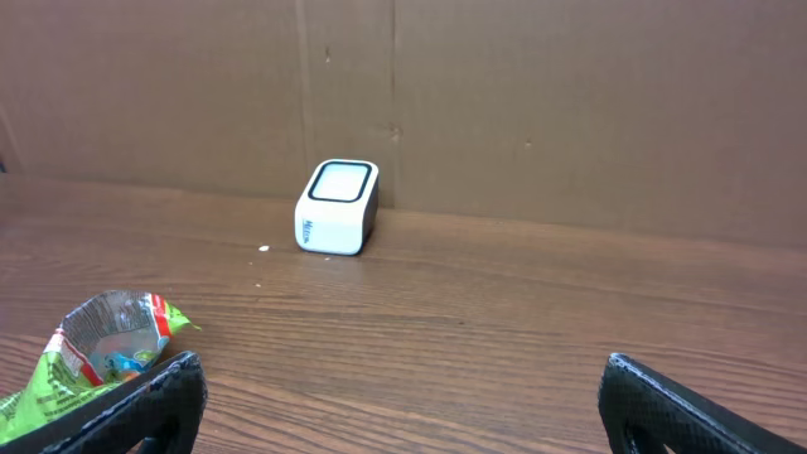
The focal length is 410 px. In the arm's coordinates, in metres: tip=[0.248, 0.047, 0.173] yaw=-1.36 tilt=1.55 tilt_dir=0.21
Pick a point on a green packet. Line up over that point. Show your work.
Green packet: pixel (110, 338)
Spot straight below the gripper: below the image
Error right in the image: about -0.220 m
Error up in the image: about 0.167 m
Image right, in the arm's axes = (cos(yaw), sin(yaw)) = (cos(-1.36), sin(-1.36)) = (0.209, -0.978)
Image up, in the arm's axes = (-sin(yaw), cos(yaw)) = (0.978, 0.209)
Move = error right * image right + error up * image up = -0.220 * (0.209, -0.978) + 0.167 * (0.978, 0.209) = (0.117, 0.250) m
Target = tip + move = (0.248, 0.047) + (0.117, 0.250) = (0.365, 0.297) m
Distance to move = sqrt(0.117^2 + 0.250^2) = 0.276 m
Lined up before moving (within 0.02 m)? 0.276 >= 0.02, so no
